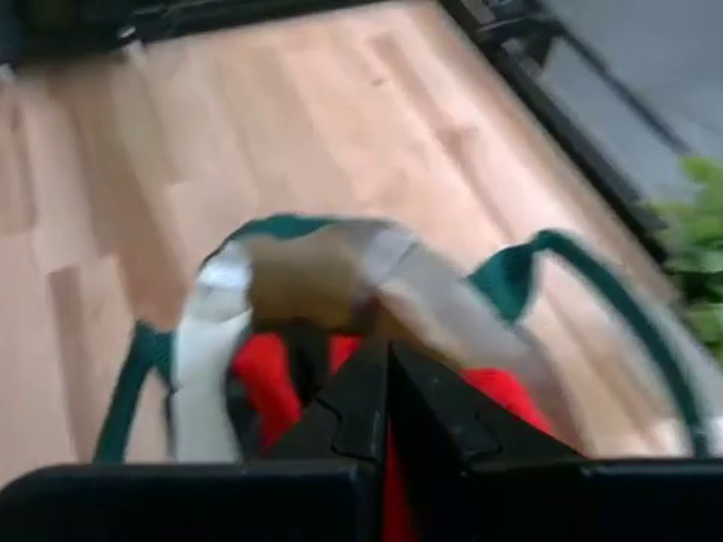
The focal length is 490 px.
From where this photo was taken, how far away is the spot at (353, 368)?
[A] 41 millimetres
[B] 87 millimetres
B
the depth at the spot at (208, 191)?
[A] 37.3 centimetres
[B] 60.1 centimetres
A
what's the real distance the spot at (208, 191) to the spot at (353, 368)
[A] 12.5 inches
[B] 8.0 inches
A
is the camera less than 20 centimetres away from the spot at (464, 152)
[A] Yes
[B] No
B
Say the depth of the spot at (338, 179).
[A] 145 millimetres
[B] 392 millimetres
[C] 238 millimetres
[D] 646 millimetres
B
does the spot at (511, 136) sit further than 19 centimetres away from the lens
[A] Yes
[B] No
A
